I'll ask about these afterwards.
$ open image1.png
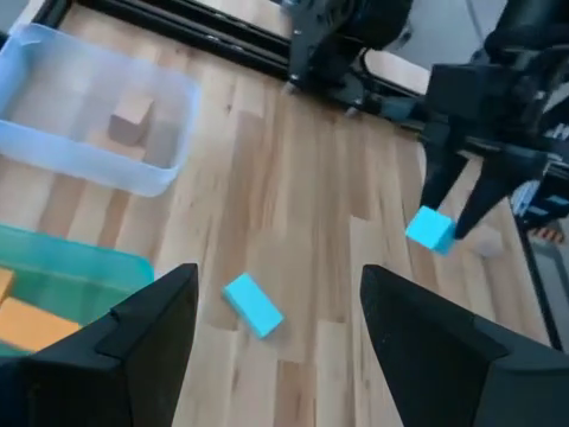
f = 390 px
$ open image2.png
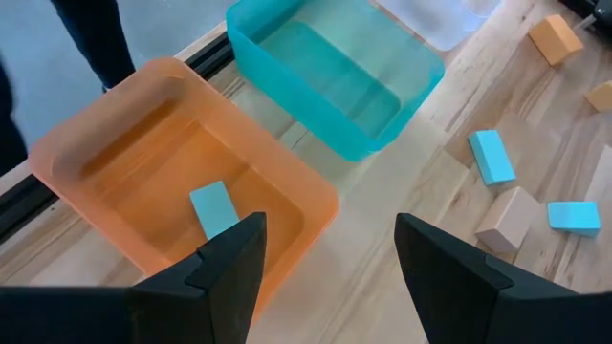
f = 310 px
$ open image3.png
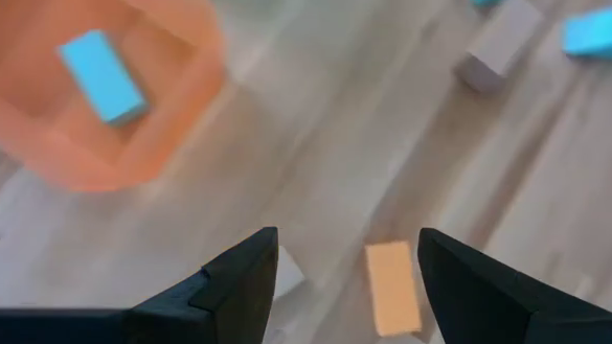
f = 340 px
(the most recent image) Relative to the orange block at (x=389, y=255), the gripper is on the left.
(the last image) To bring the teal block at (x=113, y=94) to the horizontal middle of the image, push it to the right.
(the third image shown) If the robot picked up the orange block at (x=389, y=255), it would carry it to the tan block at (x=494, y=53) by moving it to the right in the frame.
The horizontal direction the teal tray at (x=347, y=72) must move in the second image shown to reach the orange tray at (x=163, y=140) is left.
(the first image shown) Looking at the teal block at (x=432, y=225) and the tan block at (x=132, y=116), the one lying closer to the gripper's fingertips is the teal block.
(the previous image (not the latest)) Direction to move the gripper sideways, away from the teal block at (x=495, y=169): left.
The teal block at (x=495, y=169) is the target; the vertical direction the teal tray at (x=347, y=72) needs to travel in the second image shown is down.
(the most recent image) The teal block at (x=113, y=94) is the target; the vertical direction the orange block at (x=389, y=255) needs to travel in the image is up.
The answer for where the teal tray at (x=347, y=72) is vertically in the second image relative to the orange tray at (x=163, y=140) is up.
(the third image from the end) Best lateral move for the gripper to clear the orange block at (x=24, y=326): right.
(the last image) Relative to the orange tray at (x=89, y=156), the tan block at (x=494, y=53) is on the right in the image.
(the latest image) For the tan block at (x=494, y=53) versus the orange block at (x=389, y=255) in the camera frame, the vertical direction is up.
